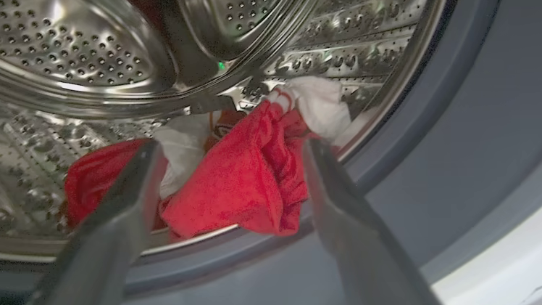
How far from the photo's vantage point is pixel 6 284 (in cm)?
18.4

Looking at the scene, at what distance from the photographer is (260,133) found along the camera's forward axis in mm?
241

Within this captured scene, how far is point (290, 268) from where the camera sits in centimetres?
23.4

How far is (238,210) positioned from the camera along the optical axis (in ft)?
0.813

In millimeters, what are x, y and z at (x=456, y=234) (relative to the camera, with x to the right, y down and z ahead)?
(90, 40, 185)

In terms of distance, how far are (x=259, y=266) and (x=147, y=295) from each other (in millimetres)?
73

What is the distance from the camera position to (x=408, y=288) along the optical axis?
6.5 centimetres

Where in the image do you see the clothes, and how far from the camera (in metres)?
(242, 186), 0.242 metres

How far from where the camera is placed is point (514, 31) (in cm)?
16.0

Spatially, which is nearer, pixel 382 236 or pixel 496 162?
pixel 382 236

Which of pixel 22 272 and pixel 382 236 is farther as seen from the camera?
pixel 22 272

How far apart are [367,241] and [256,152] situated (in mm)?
165

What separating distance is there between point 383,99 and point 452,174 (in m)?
0.076

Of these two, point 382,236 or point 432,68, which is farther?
point 432,68

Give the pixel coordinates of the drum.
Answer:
[32, 38]

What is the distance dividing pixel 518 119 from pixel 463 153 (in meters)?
0.033

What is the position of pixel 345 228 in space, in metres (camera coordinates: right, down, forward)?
(0.016, 0.016, 0.079)

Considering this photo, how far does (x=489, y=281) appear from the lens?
0.764 feet

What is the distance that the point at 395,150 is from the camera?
0.753 ft
